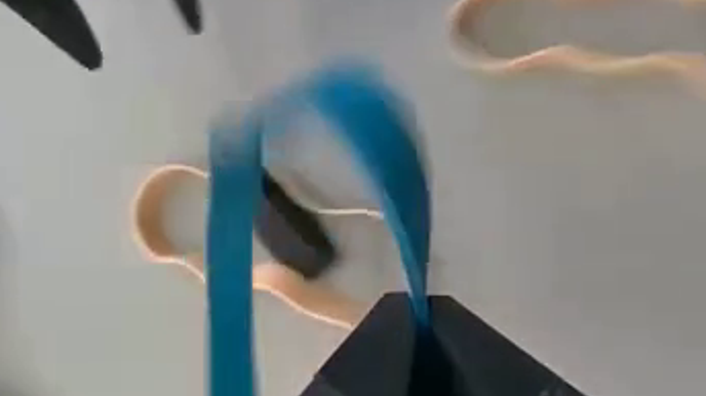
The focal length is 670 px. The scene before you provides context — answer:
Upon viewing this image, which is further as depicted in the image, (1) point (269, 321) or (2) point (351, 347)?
(1) point (269, 321)

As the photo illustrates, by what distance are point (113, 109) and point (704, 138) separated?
277 millimetres

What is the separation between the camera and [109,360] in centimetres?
33.5

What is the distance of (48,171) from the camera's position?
0.355m

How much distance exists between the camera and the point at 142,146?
1.111 feet

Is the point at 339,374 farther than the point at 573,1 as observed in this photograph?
No

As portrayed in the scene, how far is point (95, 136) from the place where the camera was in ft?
1.139

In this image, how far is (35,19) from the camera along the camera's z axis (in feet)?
0.736

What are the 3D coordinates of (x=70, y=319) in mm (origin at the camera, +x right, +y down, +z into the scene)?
(-146, 63, 343)

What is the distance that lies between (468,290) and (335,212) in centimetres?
7.0

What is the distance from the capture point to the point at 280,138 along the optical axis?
0.316 m

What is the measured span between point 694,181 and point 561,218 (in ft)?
0.174

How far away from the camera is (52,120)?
0.357 m

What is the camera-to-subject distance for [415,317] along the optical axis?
0.313 ft

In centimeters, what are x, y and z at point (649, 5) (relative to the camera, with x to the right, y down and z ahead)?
(12.2, -7.9, 27.2)

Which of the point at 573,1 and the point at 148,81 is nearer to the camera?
the point at 573,1

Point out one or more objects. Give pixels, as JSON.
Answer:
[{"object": "teal-blue band", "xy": [232, 271]}]
